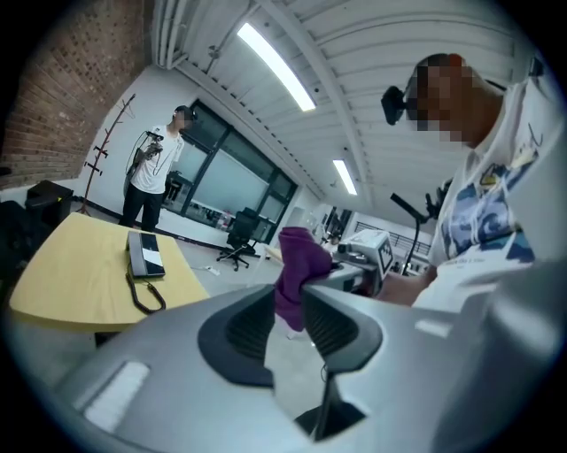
what depth is point (304, 165) at -> 336 centimeters
How far does the cloth at (299, 265) lie from the point of view of this shot? -> 16 centimeters
Which one is more in the foreground, point (320, 114) or point (336, 202)? -> point (320, 114)
What's the range from the camera to point (368, 256)? -> 21 centimeters
Between the cloth at (299, 265) and point (210, 143), what's the distance? -> 308 centimeters
Is point (275, 211) or point (210, 143) the nearer one? -> point (210, 143)
Report the depth value at point (204, 148). -> 220 centimeters
Estimate the true distance between point (275, 211) and point (368, 256). -> 384 centimeters
